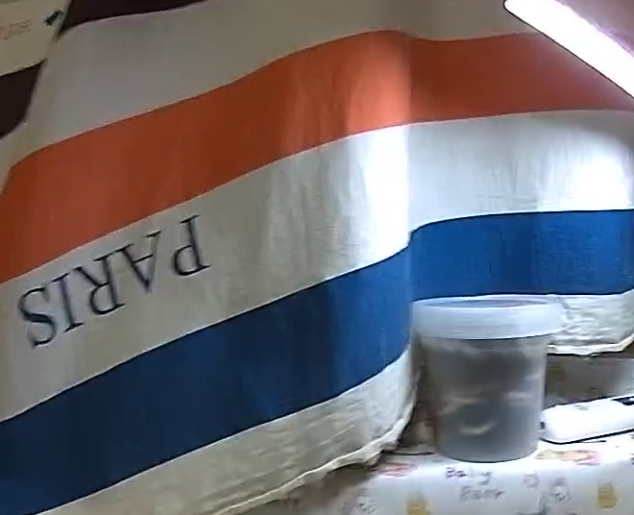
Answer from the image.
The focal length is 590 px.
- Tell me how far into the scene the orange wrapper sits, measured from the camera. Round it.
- I don't see an orange wrapper.
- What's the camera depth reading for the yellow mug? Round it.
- There isn't a yellow mug in this view.
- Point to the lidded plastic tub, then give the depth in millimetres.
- <485, 381>, 368 mm
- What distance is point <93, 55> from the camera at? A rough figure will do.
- 323 mm
